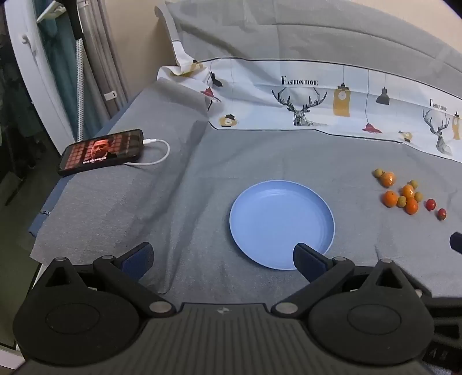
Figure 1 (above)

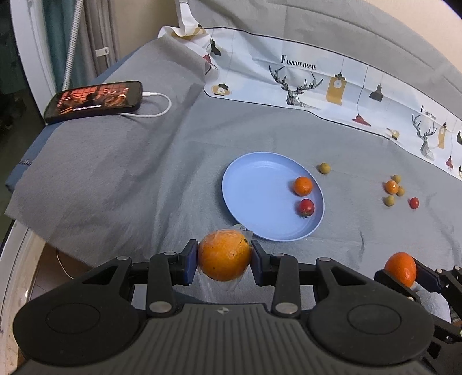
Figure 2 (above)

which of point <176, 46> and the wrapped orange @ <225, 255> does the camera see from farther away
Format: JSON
{"estimate": "point <176, 46>"}
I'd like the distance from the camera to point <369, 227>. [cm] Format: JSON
{"estimate_cm": 38.3}
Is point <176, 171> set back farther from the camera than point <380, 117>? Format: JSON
{"estimate": false}
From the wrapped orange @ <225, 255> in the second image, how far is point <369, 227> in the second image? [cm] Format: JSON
{"estimate_cm": 41.0}
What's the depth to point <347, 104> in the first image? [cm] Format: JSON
{"estimate_cm": 61.0}
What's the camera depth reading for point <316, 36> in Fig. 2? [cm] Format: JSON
{"estimate_cm": 50.0}
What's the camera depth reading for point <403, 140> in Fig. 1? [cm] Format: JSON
{"estimate_cm": 51.0}
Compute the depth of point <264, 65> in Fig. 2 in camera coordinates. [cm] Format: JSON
{"estimate_cm": 59.9}
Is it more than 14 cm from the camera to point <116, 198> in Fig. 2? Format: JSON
{"estimate": true}
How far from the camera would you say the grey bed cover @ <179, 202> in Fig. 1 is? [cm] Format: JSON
{"estimate_cm": 44.0}
